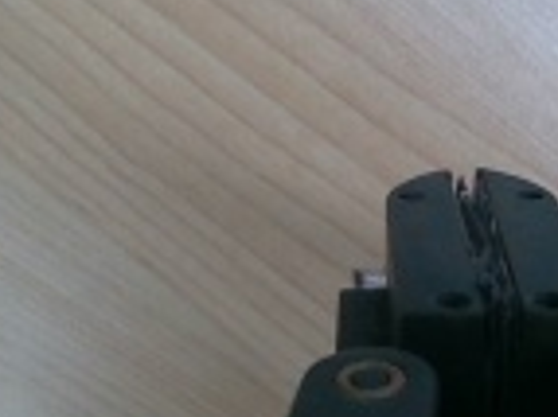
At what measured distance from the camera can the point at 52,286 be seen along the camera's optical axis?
0.766 ft

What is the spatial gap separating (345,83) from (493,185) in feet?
0.316

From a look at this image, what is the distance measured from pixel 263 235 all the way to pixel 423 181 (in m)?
0.092

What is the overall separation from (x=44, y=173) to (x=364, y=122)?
8.6cm

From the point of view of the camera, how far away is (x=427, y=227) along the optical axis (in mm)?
104

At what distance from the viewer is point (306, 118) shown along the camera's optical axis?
216mm

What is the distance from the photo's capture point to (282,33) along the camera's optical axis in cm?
21.7

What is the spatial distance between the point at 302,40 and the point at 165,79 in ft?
0.122

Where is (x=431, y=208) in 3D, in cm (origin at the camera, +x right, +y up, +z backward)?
(2.1, 0.0, -11.5)

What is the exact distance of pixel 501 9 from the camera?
0.203m

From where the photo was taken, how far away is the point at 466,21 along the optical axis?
0.674ft

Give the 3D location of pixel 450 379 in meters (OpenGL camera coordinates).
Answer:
(0.017, -0.017, -0.082)

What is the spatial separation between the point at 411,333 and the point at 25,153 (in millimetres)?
174

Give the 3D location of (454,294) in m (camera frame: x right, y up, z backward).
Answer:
(0.018, -0.009, -0.085)

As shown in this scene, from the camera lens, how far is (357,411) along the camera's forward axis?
0.069 meters

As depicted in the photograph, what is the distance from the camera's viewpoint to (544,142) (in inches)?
7.95

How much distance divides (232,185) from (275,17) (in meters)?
0.044

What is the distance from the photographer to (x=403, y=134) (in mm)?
210
